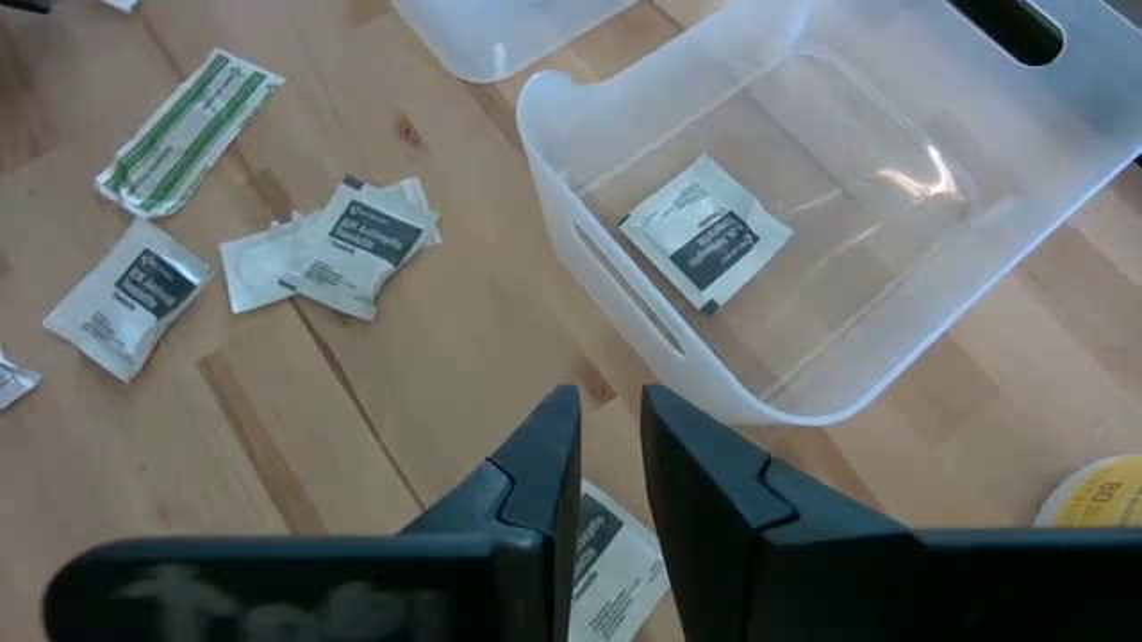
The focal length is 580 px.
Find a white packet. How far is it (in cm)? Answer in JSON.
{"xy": [129, 300], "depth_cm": 23.9}
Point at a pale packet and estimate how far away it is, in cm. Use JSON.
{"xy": [370, 230], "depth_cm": 25.0}
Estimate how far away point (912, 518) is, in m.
0.226
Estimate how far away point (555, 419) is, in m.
0.089
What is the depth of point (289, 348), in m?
0.238
